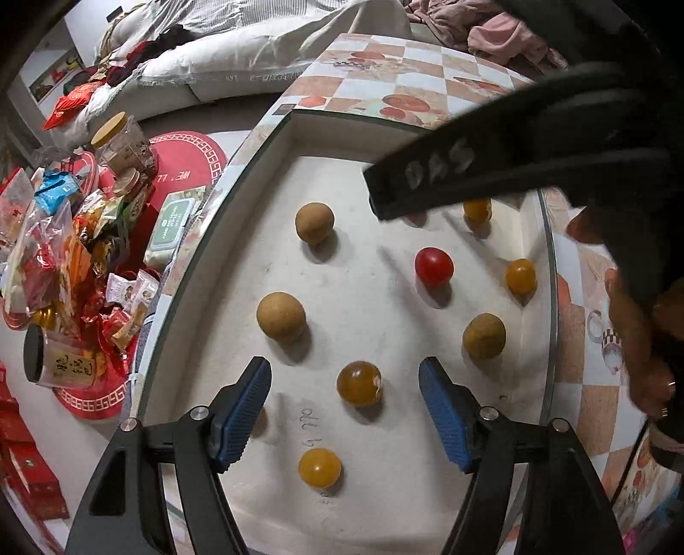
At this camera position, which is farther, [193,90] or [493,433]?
[193,90]

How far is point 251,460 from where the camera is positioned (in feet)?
0.398

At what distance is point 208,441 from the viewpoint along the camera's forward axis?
0.062 meters

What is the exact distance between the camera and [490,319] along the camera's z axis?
0.127 metres

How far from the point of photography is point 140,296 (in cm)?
31.2

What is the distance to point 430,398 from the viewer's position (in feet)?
0.326

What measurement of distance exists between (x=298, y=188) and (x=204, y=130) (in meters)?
1.324

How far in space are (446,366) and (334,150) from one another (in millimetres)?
186

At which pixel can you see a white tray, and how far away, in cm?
(299,140), 20.2 cm

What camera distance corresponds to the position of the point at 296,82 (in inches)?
10.15

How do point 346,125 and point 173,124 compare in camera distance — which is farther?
point 173,124

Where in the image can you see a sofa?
[257, 51]

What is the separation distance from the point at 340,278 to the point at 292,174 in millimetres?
100

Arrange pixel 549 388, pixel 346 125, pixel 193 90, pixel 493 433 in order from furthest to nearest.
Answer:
pixel 193 90 → pixel 346 125 → pixel 549 388 → pixel 493 433

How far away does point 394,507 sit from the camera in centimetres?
11.1

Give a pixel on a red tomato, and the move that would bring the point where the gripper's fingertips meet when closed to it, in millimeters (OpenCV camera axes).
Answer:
(433, 267), offset (49, -48, 10)

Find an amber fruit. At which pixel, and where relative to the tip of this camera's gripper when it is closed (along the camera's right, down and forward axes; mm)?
(358,382), offset (7, 8, -11)

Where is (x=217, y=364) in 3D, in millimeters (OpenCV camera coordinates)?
(-76, 44, 141)

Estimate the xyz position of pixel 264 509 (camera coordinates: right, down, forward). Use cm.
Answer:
(-4.7, 12.8, 11.0)

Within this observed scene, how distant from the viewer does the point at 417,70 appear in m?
0.273

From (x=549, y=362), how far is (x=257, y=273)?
184 mm
